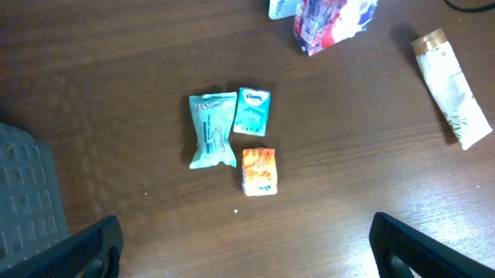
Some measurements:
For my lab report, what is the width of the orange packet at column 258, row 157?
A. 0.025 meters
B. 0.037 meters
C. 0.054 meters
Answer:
C
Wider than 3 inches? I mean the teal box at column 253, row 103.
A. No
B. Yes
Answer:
A
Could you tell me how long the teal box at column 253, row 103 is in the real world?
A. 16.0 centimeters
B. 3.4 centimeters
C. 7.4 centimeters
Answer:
C
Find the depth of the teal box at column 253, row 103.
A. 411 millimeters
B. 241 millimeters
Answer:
A
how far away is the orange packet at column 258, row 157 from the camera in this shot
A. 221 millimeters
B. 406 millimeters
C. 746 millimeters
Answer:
B
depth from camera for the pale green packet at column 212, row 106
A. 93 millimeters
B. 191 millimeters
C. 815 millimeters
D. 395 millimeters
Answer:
D
